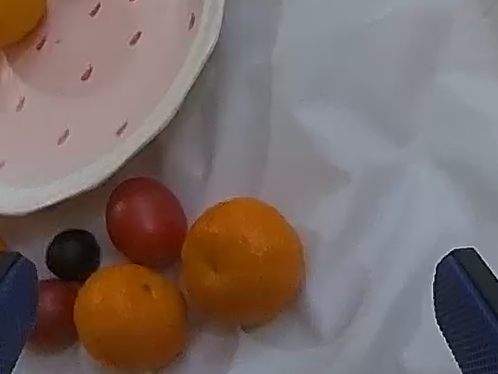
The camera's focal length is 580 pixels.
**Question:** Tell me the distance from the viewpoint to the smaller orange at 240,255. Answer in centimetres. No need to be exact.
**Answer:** The smaller orange at 240,255 appears at a camera distance of 18 cm.

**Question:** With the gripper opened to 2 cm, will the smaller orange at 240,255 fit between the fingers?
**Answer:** no

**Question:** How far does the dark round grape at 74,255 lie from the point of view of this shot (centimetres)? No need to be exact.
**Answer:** Relative to the camera, the dark round grape at 74,255 sits at a depth of 23 cm.

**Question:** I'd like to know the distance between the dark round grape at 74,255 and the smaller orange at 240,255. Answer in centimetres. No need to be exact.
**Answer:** The smaller orange at 240,255 lies at a distance from the dark round grape at 74,255 of about 8 cm.

